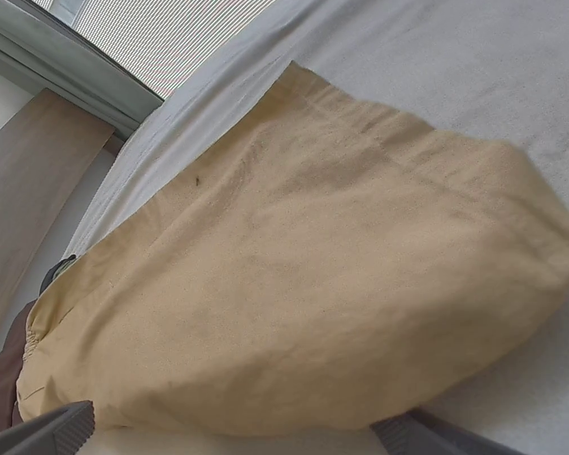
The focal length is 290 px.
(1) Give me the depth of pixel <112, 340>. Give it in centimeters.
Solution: 13.7 centimeters
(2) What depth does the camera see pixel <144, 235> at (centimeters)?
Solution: 26.5 centimeters
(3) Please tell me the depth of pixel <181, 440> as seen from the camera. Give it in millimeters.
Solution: 118 millimeters
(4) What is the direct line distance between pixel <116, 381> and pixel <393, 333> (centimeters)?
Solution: 12.2 centimeters
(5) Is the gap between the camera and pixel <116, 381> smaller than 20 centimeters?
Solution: yes
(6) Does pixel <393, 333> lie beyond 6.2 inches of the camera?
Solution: no
